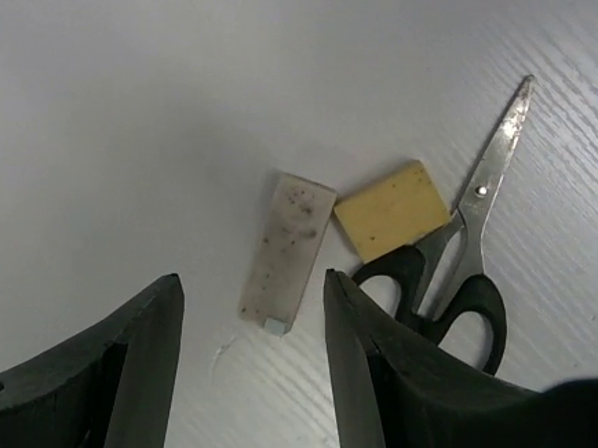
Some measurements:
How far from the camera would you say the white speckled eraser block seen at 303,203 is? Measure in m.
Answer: 0.188 m
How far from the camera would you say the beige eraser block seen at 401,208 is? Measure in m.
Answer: 0.178 m
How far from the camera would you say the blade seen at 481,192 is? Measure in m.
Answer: 0.180 m
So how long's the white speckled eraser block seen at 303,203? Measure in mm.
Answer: 56 mm
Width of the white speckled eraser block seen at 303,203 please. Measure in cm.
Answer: 2.0 cm
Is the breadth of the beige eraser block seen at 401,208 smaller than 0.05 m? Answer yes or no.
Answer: Yes
